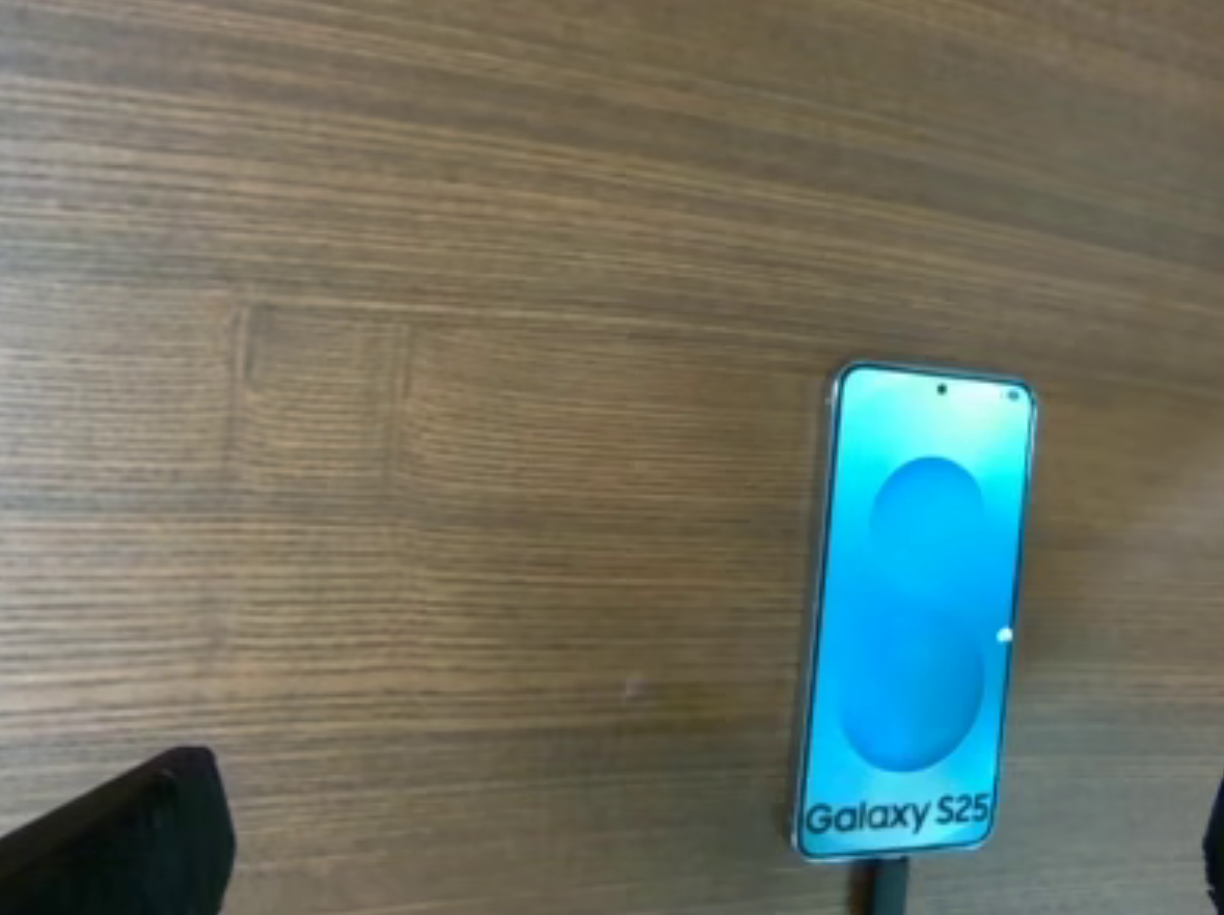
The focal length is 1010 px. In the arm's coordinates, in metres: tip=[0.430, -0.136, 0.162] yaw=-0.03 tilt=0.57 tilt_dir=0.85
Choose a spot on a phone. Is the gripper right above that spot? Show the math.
Phone: at (929, 427)
Where the gripper would land: (460, 558)
Gap right in the image ≈ 0.135 m
Gap up in the image ≈ 0.035 m
Image right, in the arm's axes = (cos(yaw), sin(yaw)) = (cos(-0.03), sin(-0.03)) = (1.000, -0.030)
Image up, in the arm's axes = (-sin(yaw), cos(yaw)) = (0.030, 1.000)
Move = gap right × image right + gap up × image up = 0.135 × (1.000, -0.030) + 0.035 × (0.030, 1.000) = (0.136, 0.031) m
Goal = tip + move = (0.430, -0.136) + (0.136, 0.031) = (0.566, -0.105) m
Distance to move = √(0.136² + 0.031²) = 0.139 m
Lined up (within 0.02 m)? 0.139 ≥ 0.02, so no
